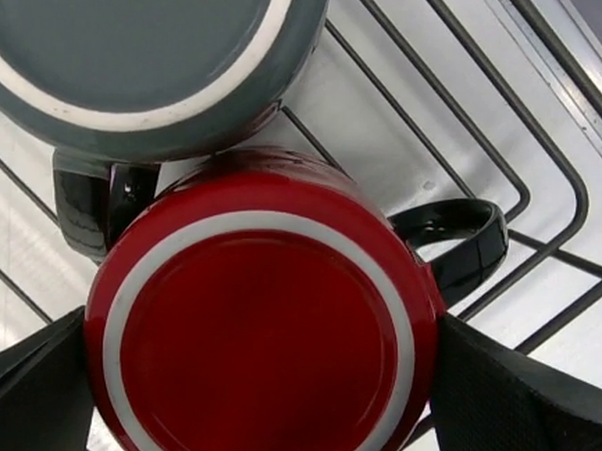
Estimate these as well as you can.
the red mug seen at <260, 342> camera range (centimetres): 11.9
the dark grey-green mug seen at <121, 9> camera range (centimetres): 10.6
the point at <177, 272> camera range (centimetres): 11.5
